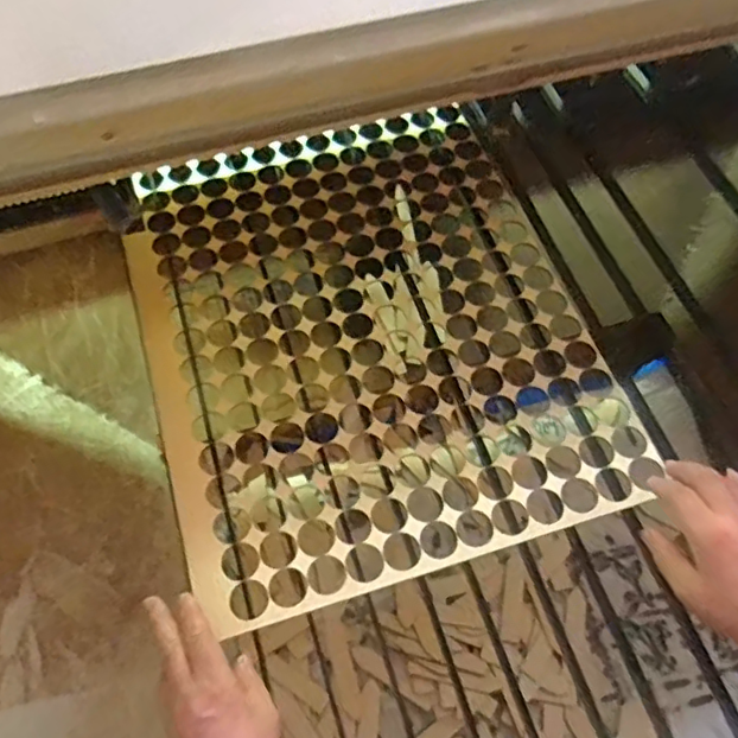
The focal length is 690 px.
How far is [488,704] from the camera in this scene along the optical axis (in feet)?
2.722

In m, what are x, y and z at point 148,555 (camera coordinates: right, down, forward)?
(-0.274, 0.233, 0.850)

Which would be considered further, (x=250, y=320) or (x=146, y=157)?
(x=250, y=320)

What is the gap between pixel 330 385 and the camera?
0.719 meters

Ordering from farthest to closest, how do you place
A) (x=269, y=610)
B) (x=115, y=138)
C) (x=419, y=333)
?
1. (x=419, y=333)
2. (x=269, y=610)
3. (x=115, y=138)

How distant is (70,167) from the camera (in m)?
0.481

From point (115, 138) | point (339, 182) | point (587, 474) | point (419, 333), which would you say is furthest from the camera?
point (339, 182)

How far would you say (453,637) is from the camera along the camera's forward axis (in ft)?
2.907

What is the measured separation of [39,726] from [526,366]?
61.7cm

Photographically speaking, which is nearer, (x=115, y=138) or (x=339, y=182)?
(x=115, y=138)

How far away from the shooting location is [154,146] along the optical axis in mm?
476

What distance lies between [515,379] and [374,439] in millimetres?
165

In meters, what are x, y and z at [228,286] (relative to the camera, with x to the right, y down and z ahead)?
(-0.160, -0.093, 0.789)

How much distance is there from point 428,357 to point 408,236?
16.9cm

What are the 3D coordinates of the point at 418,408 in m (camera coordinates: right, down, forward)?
(0.050, 0.041, 0.706)

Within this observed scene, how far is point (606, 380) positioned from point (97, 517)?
24.45 inches

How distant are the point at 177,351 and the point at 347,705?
19.09 inches

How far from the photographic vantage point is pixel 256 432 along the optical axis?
2.280 ft

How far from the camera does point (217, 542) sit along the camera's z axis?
640mm

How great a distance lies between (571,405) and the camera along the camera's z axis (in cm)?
70.6

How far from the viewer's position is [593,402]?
70.3 cm

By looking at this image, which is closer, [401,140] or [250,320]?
[250,320]

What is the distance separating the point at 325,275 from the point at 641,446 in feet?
1.260
